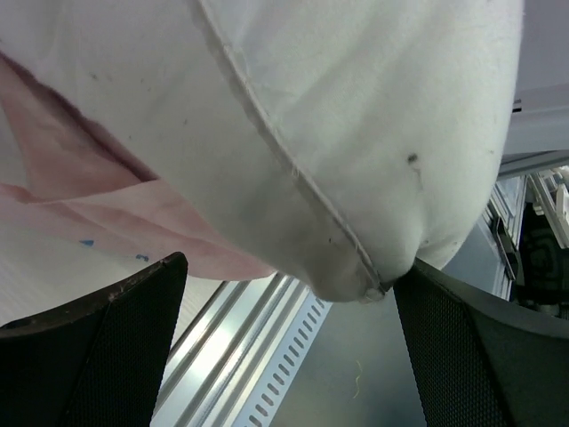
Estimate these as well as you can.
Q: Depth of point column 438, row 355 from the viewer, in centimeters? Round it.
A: Roughly 10 centimeters
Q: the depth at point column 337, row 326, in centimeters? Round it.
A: Roughly 43 centimeters
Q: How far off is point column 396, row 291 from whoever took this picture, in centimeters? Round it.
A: Roughly 14 centimeters
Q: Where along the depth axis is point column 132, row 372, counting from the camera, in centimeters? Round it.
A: Roughly 10 centimeters
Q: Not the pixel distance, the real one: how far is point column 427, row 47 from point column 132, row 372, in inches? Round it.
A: Roughly 5 inches
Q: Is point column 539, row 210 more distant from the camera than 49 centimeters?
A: Yes
